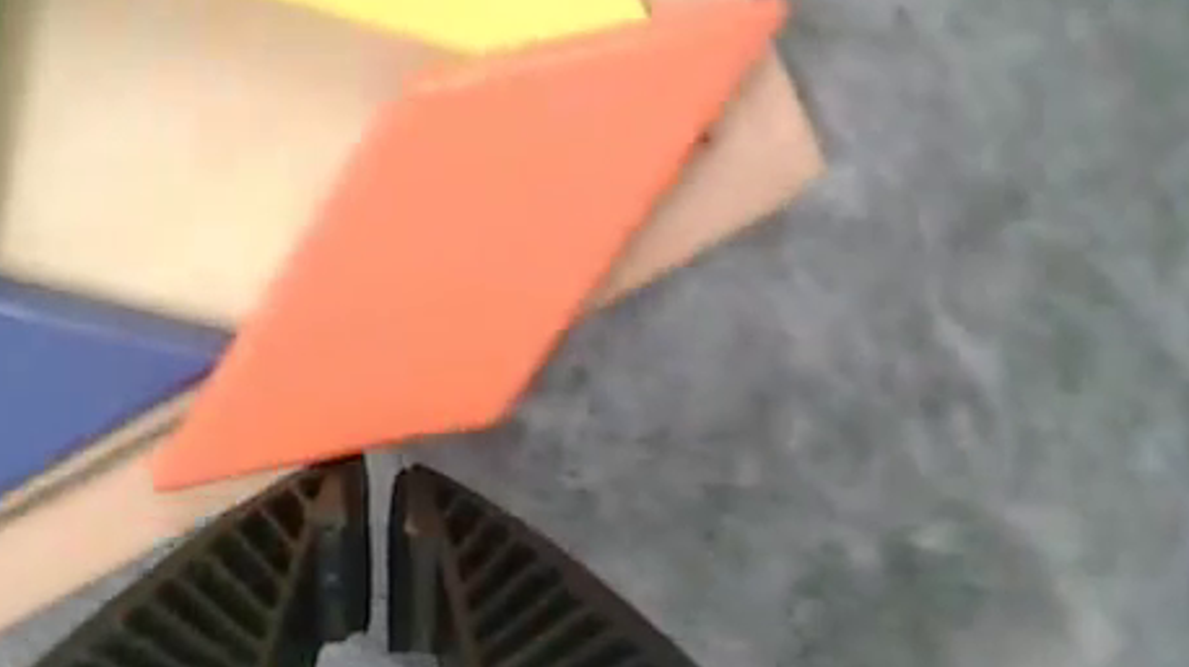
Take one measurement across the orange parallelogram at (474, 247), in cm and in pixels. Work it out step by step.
True span ~ 2.6 cm
Endpoints: (353, 158), (571, 318)
Span in pixels = sqrt((571 - 353)**2 + (318 - 158)**2) = 270 px
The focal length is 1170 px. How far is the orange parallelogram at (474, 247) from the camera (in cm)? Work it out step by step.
Depth = focal length * true span / span in pixels = 1170 * 2.6 / 270 = 11.3 cm
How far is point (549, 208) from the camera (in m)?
0.107
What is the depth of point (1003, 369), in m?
0.136
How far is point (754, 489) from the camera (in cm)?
13.8
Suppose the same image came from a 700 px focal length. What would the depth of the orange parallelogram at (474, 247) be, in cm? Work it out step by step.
Depth = focal length * true span / span in pixels = 700 * 2.6 / 270 = 6.7 cm
